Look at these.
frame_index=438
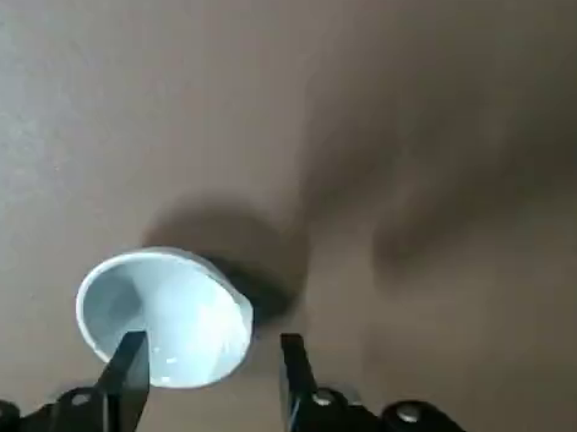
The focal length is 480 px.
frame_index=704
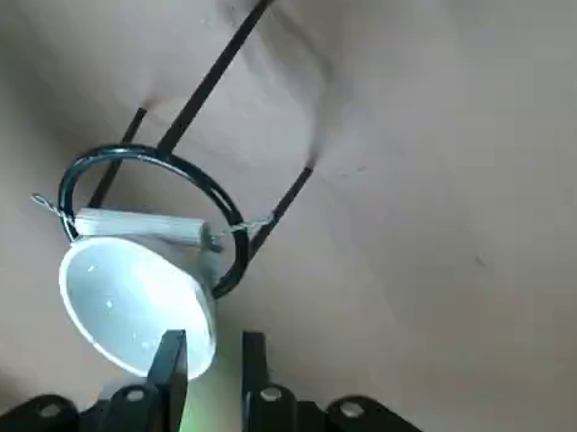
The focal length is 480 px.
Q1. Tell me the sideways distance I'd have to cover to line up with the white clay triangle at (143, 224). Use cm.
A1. Left: 2.7cm

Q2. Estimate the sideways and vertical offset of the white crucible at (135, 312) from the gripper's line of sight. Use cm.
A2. Left: 3.3cm, up: 0.3cm

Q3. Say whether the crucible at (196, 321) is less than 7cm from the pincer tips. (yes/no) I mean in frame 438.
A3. Yes

